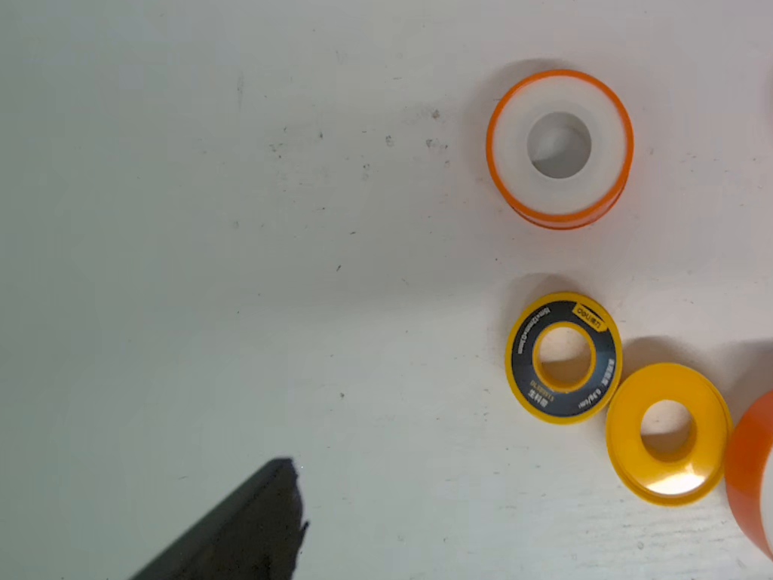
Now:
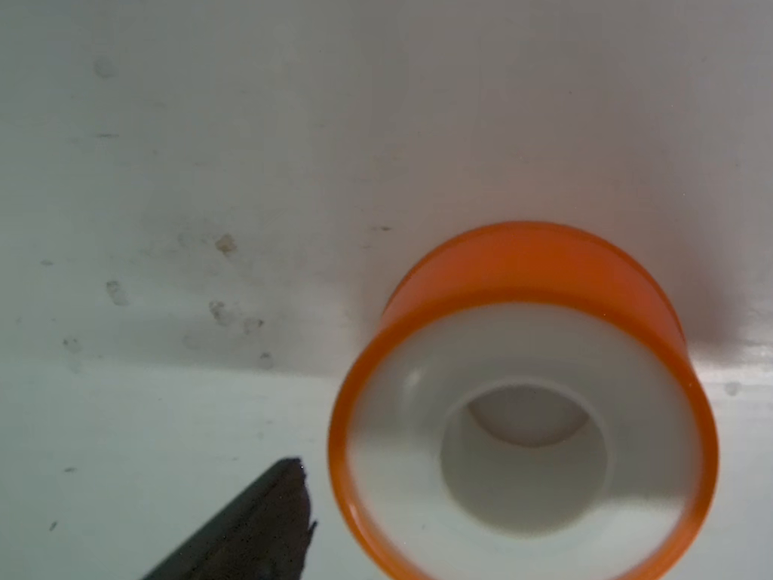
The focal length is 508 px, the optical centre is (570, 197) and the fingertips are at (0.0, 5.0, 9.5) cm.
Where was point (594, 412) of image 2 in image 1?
[586, 123]
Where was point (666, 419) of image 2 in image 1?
[613, 121]
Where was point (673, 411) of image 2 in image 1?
[614, 114]
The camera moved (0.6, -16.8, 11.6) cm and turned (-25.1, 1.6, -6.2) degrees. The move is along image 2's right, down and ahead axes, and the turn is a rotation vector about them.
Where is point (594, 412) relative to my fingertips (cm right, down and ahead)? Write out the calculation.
Same point in image 1: (586, 123)
Lens distortion: small
Corrected for the turn = (586, 123) rotated by (25.1, -1.6, 6.2) degrees = (596, -135)
Disparity in y = -135 - 412 = -547 px
Pixels from centre = -135 - 197 = -332 px
Depth = (focal length * move down - pixels from centre * move ahead) / disparity = (508 * (-16.8) - (-332) * 11.6) / (-547) = (-8534.4 - (-3851.2)) / (-547) = -4683.2 / (-547) = 8.6 cm
Right of the camera ~ 0.4 cm
Down from the camera ~ 3.4 cm
Offset = (right, down, depth) - fingertips = (0.4, 3.4, 8.6) - (0.0, 5.0, 9.5) = (0.4, -1.6, -0.9) cm
Would the fingertips close on that exact spot? no
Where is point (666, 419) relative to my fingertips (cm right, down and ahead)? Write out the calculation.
Same point in image 1: (613, 121)
Lens distortion: small
Corrected for the turn = (613, 121) rotated by (25.1, -1.6, 6.2) degrees = (628, -134)
Disparity in y = -134 - 419 = -553 px
Pixels from centre = -134 - 197 = -331 px
Depth = (focal length * move down - pixels from centre * move ahead) / disparity = (508 * (-16.8) - (-331) * 11.6) / (-553) = (-8534.4 - (-3839.6)) / (-553) = -4694.8 / (-553) = 8.5 cm
Right of the camera ~ 1.6 cm
Down from the camera ~ 3.5 cm
Offset = (right, down, depth) - fingertips = (1.6, 3.5, 8.5) - (0.0, 5.0, 9.5) = (1.6, -1.5, -1.0) cm
Would the fingertips close on that exact spot? no
